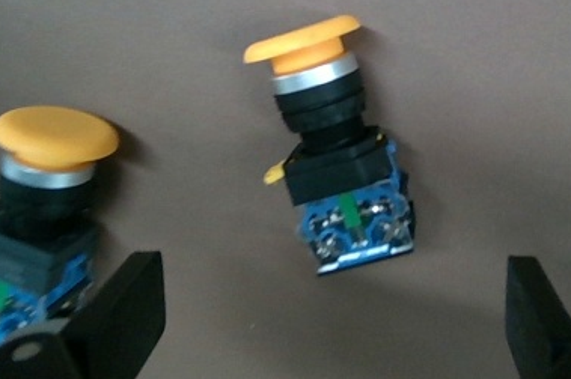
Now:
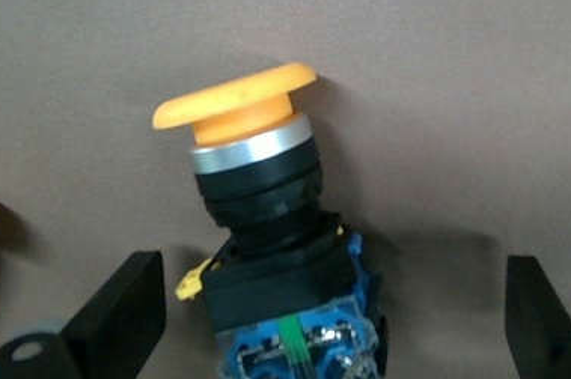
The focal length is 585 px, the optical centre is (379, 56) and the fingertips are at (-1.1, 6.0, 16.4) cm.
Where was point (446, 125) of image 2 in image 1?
[457, 61]
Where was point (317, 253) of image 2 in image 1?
[364, 150]
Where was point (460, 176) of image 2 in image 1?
[468, 99]
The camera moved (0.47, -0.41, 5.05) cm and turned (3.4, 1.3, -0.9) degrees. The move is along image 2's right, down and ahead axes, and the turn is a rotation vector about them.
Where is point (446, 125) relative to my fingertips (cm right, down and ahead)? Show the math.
Match in image 1: (457, 61)
Lens distortion: small
Without the rotation = (457, 61) rotated by (-3.4, -1.3, 0.9) degrees = (443, 97)
Shift in y = 97 − 125 = -28 px
Pixels from centre = 97 − 56 = 41 px
Depth = (focal length × move down − pixels from centre × move ahead) ÷ shift = (585 × (-0.41) − 41 × 5.05) ÷ (-28) = (-239.85 − 207.05) ÷ (-28) = -446.9 ÷ (-28) = 16.0 cm
Right of the camera = (x − centre x) × depth ÷ focal length = (446 − 379) × 16.0 ÷ 585 = 1.8 cm
Down from the camera = (y − centre y) × depth ÷ focal length = (125 − 56) × 16.0 ÷ 585 = 1.9 cm
From the fingertips = (right, down, depth) − fingertips = (1.8, 1.9, 16.0) − (-1.1, 6.0, 16.4) = (2.9, -4.1, -0.4) cm
Would closing now pinch that exact spot? no
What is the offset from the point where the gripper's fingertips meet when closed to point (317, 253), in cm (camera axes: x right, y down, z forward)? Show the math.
Match in image 1: (364, 150)
Lens distortion: small
Without the rotation = (364, 150) rotated by (-3.4, -1.3, 0.9) degrees = (349, 186)
Shift in y = 186 − 253 = -67 px
Pixels from centre = 186 − 56 = 130 px
Depth = (focal length × move down − pixels from centre × move ahead) ÷ shift = (585 × (-0.41) − 130 × 5.05) ÷ (-67) = (-239.85 − 656.5) ÷ (-67) = -896.35 ÷ (-67) = 13.4 cm
Right of the camera = (x − centre x) × depth ÷ focal length = (317 − 379) × 13.4 ÷ 585 = -1.4 cm
Down from the camera = (y − centre y) × depth ÷ focal length = (253 − 56) × 13.4 ÷ 585 = 4.5 cm
From the fingertips = (right, down, depth) − fingertips = (-1.4, 4.5, 13.4) − (-1.1, 6.0, 16.4) = (-0.3, -1.5, -3.0) cm
Would closing now pinch that exact spot? maybe
